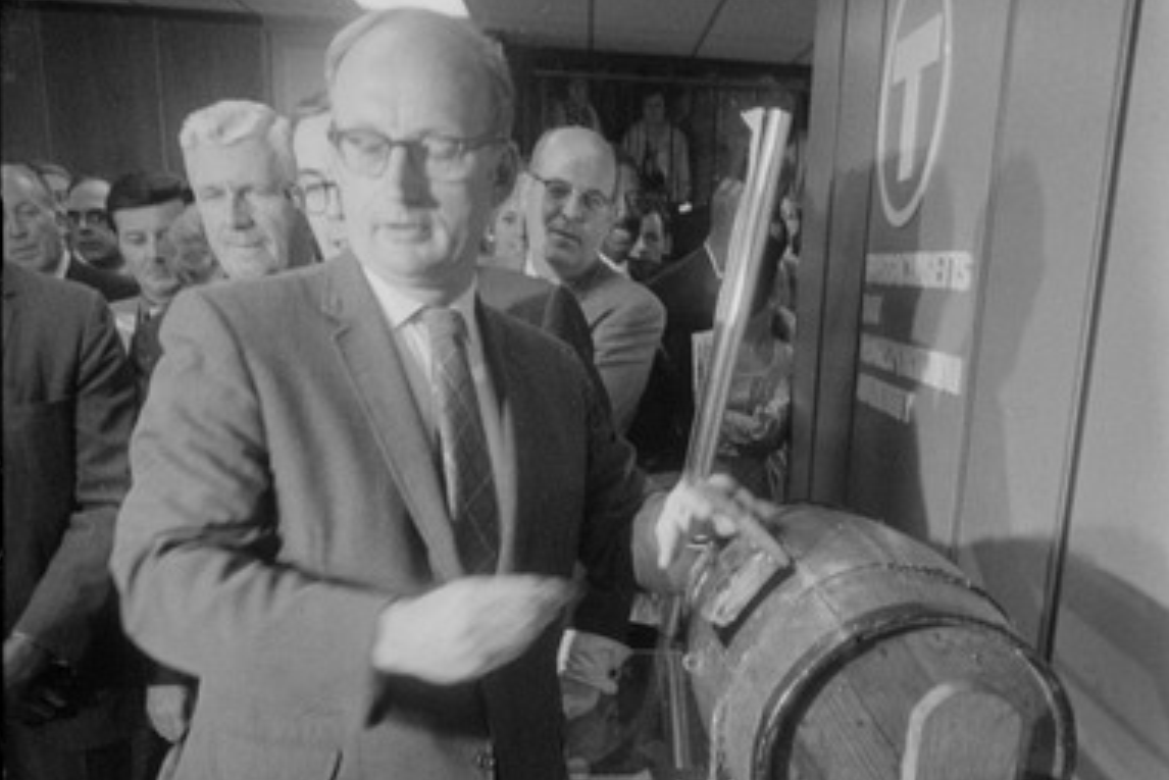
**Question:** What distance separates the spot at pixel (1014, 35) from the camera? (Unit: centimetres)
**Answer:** 158.1 cm

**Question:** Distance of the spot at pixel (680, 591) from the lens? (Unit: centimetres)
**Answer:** 155.1 cm

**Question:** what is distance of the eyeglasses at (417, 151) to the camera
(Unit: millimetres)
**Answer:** 1425 mm

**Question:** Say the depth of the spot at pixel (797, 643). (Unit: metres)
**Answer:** 1.405 m

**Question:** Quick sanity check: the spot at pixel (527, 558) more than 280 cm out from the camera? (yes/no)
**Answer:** no

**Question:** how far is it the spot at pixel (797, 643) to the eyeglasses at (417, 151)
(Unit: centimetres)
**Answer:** 60.3 cm

